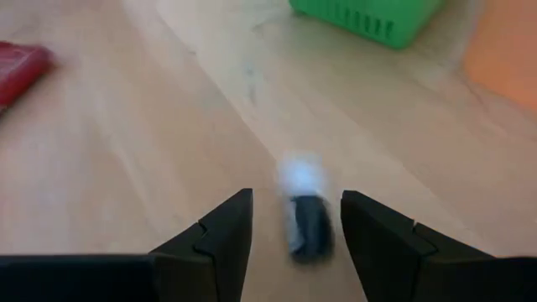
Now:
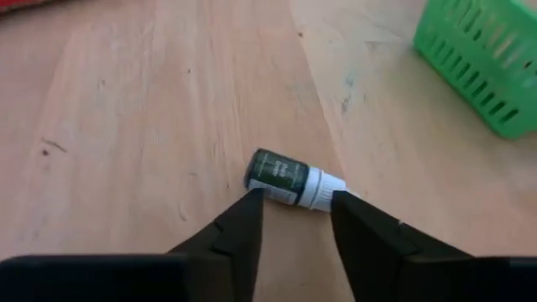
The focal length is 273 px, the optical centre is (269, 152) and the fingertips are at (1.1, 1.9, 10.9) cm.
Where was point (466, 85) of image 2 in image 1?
[346, 21]
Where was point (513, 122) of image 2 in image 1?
[395, 32]
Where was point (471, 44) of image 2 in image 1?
out of view
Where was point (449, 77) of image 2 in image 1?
[331, 20]
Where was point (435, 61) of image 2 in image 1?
[315, 12]
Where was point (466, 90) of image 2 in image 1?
[349, 24]
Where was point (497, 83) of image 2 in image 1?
[364, 7]
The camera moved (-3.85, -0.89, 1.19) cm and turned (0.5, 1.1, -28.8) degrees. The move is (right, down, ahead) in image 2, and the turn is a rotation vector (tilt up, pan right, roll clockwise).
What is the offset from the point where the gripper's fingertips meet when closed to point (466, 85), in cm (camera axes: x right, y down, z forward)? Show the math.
Match in image 1: (346, 21)
Lens distortion: small
With the camera's turn undone = (346, 21) rotated by (-0.5, -1.1, 28.8) degrees = (393, 76)
Disparity in x = 393 - 466 = -73 px
Pixels from centre = 393 - 269 = 124 px
Depth = (focal length * move right - pixels from centre * move ahead) / disparity = (273 * (-3.85) - 124 * 1.19) / (-73) = (-1051.05 - 147.56) / (-73) = -1198.61 / (-73) = 16.4 cm
Right of the camera ≈ 12.0 cm
Down from the camera ≈ -4.1 cm
From the fingertips = (right, down, depth) - fingertips = (12.0, -4.1, 16.4) - (1.1, 1.9, 10.9) = (10.9, -6.0, 5.5) cm
Between the fingers? no
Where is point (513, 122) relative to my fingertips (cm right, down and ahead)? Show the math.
Match in image 1: (395, 32)
Lens distortion: small
With the camera's turn undone = (395, 32) rotated by (-0.5, -1.1, 28.8) degrees = (429, 109)
Disparity in x = 429 - 513 = -84 px
Pixels from centre = 429 - 269 = 160 px
Depth = (focal length * move right - pixels from centre * move ahead) / disparity = (273 * (-3.85) - 160 * 1.19) / (-84) = (-1051.05 - 190.4) / (-84) = -1241.45 / (-84) = 14.8 cm
Right of the camera ≈ 13.4 cm
Down from the camera ≈ -1.6 cm
From the fingertips = (right, down, depth) - fingertips = (13.4, -1.6, 14.8) - (1.1, 1.9, 10.9) = (12.3, -3.5, 3.9) cm
Between the fingers? no
